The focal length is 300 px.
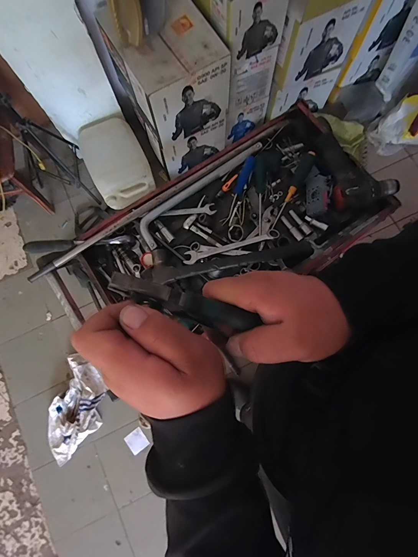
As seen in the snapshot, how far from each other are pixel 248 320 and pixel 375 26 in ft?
5.618

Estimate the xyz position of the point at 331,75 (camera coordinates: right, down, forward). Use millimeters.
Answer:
(605, -1000, 1459)

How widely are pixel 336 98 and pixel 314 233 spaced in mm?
1313

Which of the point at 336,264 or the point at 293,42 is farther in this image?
the point at 293,42

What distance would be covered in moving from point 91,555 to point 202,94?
1.973m

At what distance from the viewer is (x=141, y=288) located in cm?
24.1

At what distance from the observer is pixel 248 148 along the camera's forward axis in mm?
762

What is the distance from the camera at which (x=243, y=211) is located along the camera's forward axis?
2.460ft

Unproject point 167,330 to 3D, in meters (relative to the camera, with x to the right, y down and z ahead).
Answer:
(-0.031, 0.039, 0.220)

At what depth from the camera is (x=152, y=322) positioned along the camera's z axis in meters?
0.220

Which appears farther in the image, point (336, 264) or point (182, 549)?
point (336, 264)

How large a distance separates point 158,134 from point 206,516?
133.3cm

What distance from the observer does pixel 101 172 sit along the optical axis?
4.667ft

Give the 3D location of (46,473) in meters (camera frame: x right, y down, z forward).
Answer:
(-0.723, 0.868, 1.319)

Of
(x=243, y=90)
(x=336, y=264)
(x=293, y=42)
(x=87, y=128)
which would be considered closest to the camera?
(x=336, y=264)

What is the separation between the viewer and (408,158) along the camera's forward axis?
1.614m

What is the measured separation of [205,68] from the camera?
107.2 centimetres

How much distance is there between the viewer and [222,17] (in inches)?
41.16

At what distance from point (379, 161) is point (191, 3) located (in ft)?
3.990

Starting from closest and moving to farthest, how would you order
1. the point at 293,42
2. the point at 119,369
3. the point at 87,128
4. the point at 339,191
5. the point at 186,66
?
the point at 119,369 < the point at 339,191 < the point at 186,66 < the point at 293,42 < the point at 87,128

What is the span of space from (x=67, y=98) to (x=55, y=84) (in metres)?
0.085

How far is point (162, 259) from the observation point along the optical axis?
704 millimetres

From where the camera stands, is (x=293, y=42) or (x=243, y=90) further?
(x=243, y=90)
